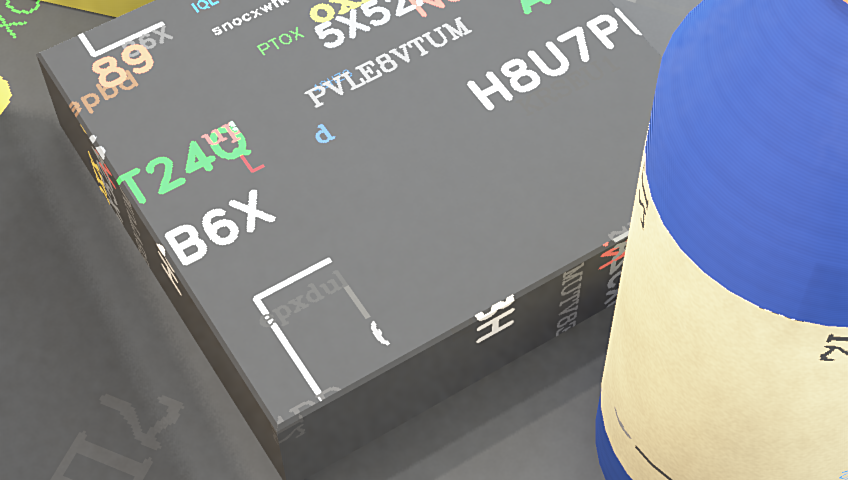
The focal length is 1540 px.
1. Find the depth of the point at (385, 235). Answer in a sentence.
The point at (385, 235) sits about 30.2 centimeters away.
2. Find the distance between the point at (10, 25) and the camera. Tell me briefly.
36.8 centimeters from the camera.
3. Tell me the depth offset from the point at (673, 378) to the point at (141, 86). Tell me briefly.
Roughly 7.6 centimeters farther from the camera.
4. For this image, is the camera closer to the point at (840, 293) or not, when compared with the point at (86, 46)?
yep
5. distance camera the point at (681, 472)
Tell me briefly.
Roughly 26.7 centimeters from the viewpoint.
